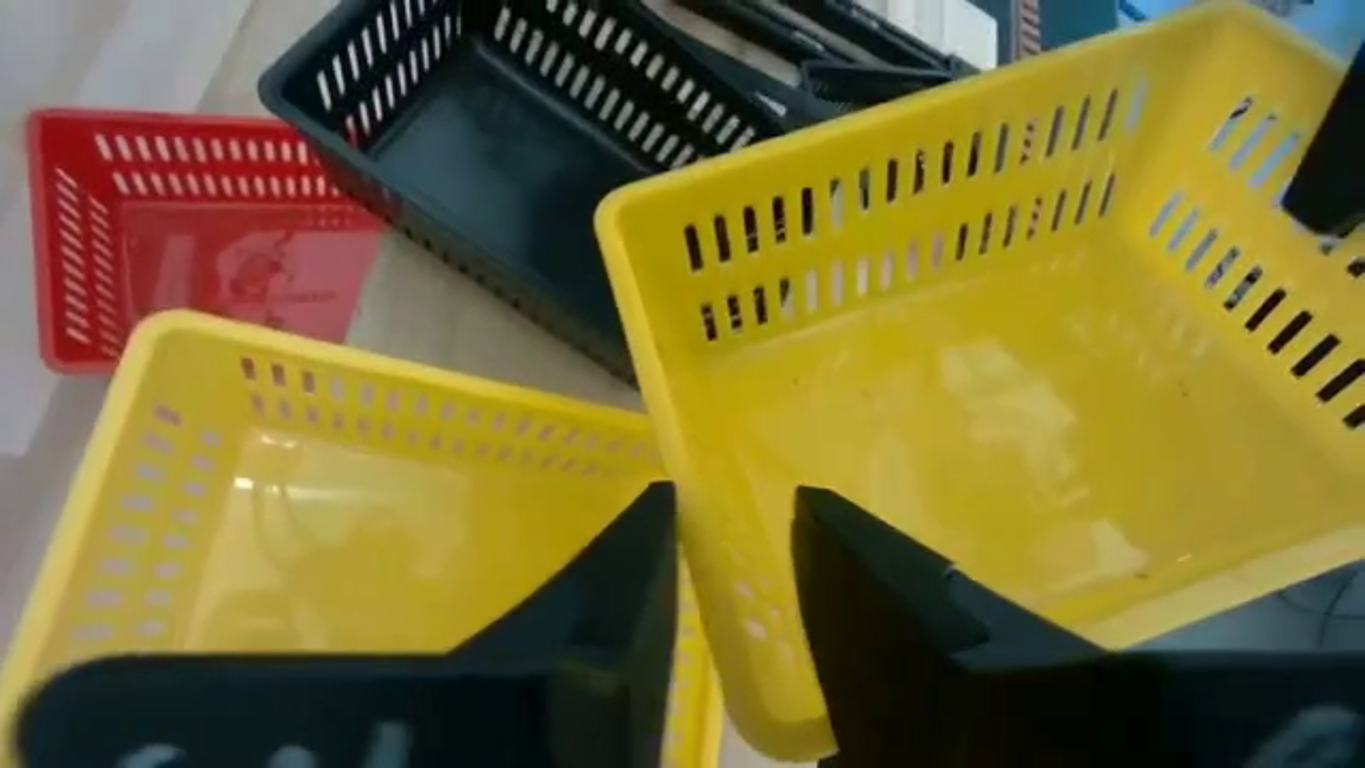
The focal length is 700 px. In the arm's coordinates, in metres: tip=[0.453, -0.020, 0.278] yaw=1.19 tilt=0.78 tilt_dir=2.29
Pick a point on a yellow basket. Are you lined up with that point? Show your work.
Yellow basket: at (325, 487)
Where the gripper would land, going straight down: (735, 509)
Gap right in the picture ~ -0.066 m
Gap up in the picture ~ 0.020 m
Picture right, in the arm's axes = (cos(yaw), sin(yaw)) = (cos(1.19), sin(1.19)) = (0.372, 0.928)
Picture up, in the arm's axes = (-sin(yaw), cos(yaw)) = (-0.928, 0.372)
Move = gap right * picture right + gap up * picture up = -0.066 * (0.372, 0.928) + 0.020 * (-0.928, 0.372) = (-0.043, -0.054) m
Target = tip + move = (0.453, -0.020) + (-0.043, -0.054) = (0.410, -0.074) m
Distance to move = sqrt((-0.043)**2 + (-0.054)**2) = 0.069 m
Lined up (within 0.02 m)? 0.069 >= 0.02, so no
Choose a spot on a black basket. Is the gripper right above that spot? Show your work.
Black basket: at (480, 109)
Where the gripper would land, going straight down: (735, 509)
Gap right in the picture ~ -0.035 m
Gap up in the picture ~ 0.162 m
Picture right, in the arm's axes = (cos(yaw), sin(yaw)) = (cos(1.19), sin(1.19)) = (0.372, 0.928)
Picture up, in the arm's axes = (-sin(yaw), cos(yaw)) = (-0.928, 0.372)
Move = gap right * picture right + gap up * picture up = -0.035 * (0.372, 0.928) + 0.162 * (-0.928, 0.372) = (-0.163, 0.028) m
Target = tip + move = (0.453, -0.020) + (-0.163, 0.028) = (0.290, 0.008) m
Distance to move = sqrt((-0.163)**2 + 0.028**2) = 0.165 m
Lined up (within 0.02 m)? 0.165 >= 0.02, so no
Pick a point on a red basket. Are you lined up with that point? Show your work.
Red basket: at (193, 212)
Where the gripper would land, going straight down: (735, 509)
Gap right in the picture ~ -0.153 m
Gap up in the picture ~ 0.174 m
Picture right, in the arm's axes = (cos(yaw), sin(yaw)) = (cos(1.19), sin(1.19)) = (0.372, 0.928)
Picture up, in the arm's axes = (-sin(yaw), cos(yaw)) = (-0.928, 0.372)
Move = gap right * picture right + gap up * picture up = -0.153 * (0.372, 0.928) + 0.174 * (-0.928, 0.372) = (-0.218, -0.077) m
Target = tip + move = (0.453, -0.020) + (-0.218, -0.077) = (0.235, -0.097) m
Distance to move = sqrt((-0.218)**2 + (-0.077)**2) = 0.231 m
Lined up (within 0.02 m)? 0.231 >= 0.02, so no
